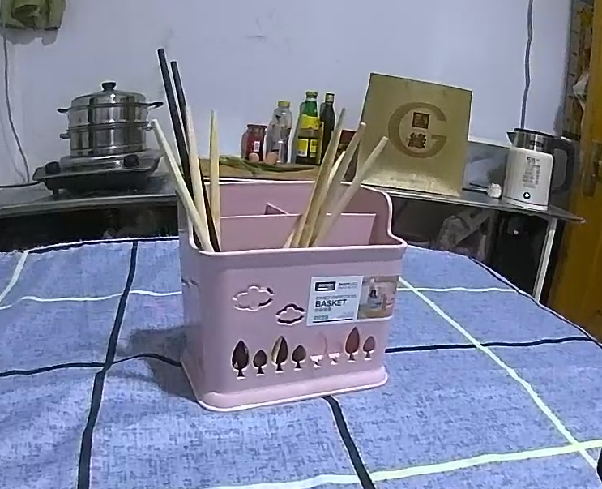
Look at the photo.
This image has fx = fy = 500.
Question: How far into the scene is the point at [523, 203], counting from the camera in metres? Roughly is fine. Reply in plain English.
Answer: About 1.4 m from the camera.

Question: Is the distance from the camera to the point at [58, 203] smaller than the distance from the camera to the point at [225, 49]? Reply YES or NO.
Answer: YES

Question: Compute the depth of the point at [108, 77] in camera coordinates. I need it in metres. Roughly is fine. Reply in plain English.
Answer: 1.6 m, roughly.

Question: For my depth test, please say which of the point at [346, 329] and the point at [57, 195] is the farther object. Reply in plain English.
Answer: I think the point at [57, 195].

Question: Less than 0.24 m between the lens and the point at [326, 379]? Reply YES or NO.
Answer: NO

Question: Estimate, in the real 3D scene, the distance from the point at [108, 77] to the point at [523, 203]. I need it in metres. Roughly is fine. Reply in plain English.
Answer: It comes to 1.4 m.

